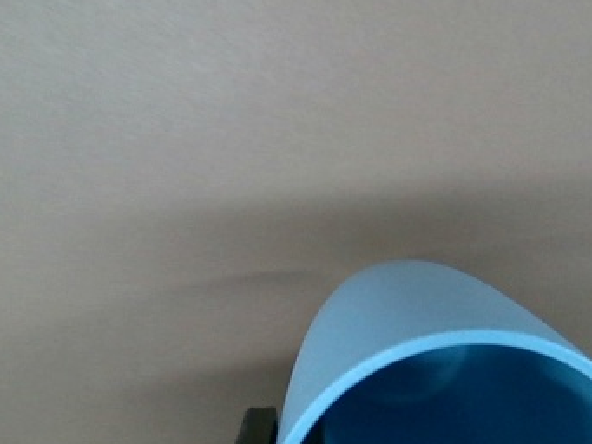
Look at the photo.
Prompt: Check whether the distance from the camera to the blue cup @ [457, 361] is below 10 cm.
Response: Nope.

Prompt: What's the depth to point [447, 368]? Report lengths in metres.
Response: 0.239 m.

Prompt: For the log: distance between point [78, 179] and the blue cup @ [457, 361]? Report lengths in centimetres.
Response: 15.1 cm.

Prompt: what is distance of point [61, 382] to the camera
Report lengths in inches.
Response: 10.2 in.

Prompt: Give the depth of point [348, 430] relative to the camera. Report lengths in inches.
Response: 8.7 in.

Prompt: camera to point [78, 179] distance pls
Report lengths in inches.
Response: 9.7 in.

